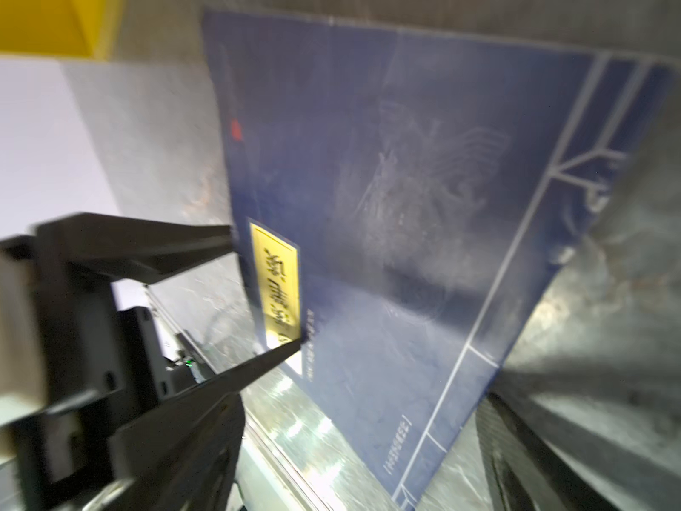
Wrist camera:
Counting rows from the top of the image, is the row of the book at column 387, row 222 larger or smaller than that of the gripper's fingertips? Smaller.
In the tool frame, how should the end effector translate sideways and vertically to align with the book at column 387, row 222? Right by 0.010 meters / up by 0.054 meters.
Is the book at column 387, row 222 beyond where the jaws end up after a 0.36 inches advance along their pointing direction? Yes.
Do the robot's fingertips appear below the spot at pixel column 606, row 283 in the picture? Yes.
